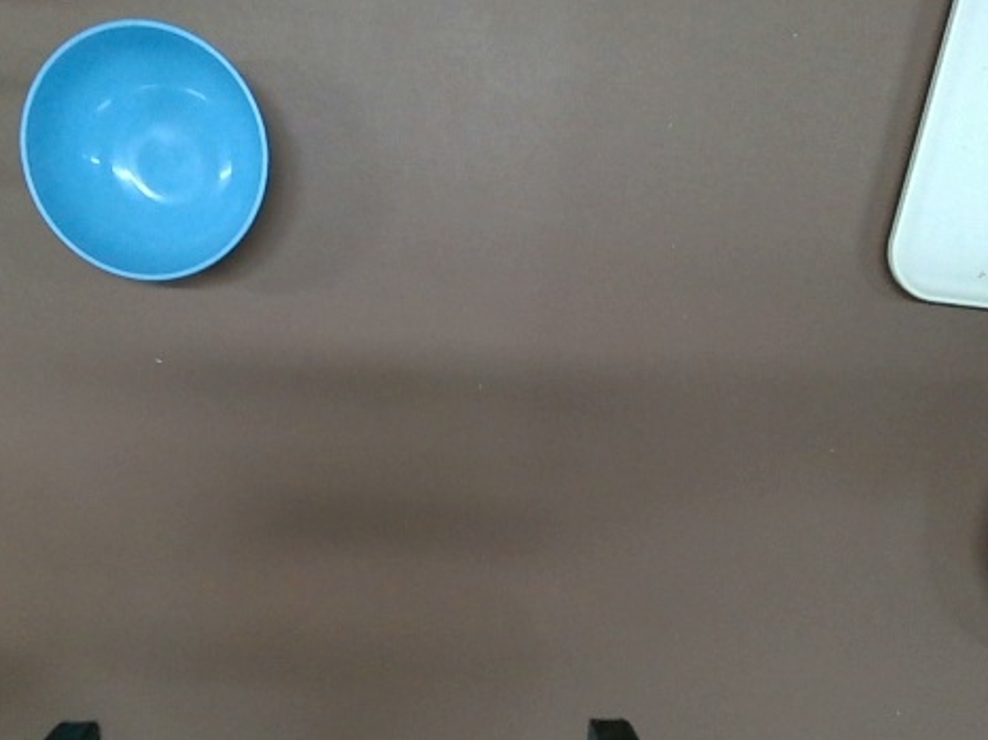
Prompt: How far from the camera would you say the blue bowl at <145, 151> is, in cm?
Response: 47.7 cm

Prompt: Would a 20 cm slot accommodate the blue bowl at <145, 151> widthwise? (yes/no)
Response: yes

